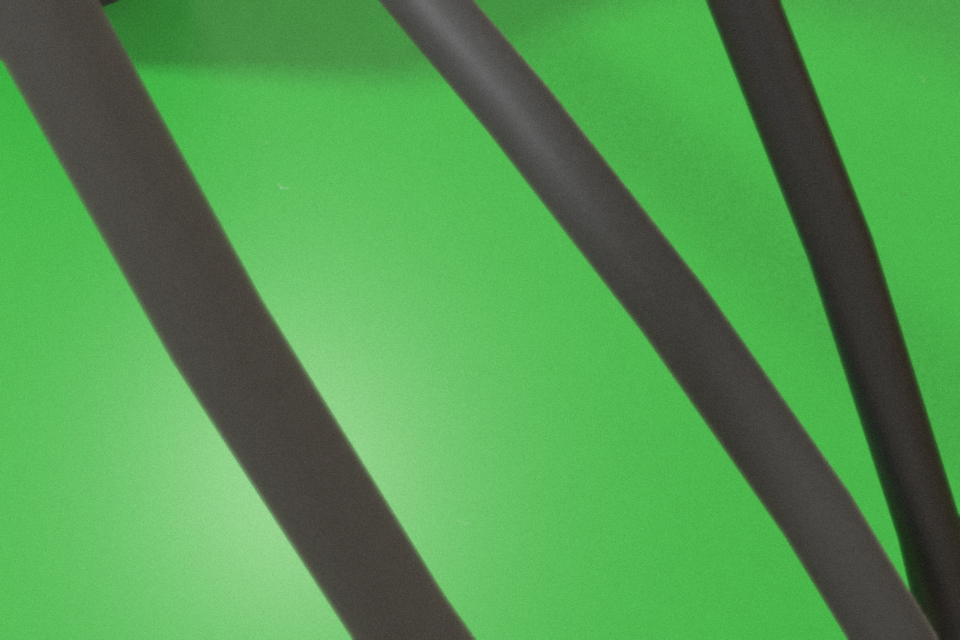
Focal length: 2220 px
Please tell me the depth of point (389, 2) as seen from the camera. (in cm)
25.4 cm
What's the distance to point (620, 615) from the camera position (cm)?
52.2 cm
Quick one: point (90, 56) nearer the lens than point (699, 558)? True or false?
true
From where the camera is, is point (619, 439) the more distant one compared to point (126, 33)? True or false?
false
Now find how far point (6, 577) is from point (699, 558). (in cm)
16.6 cm
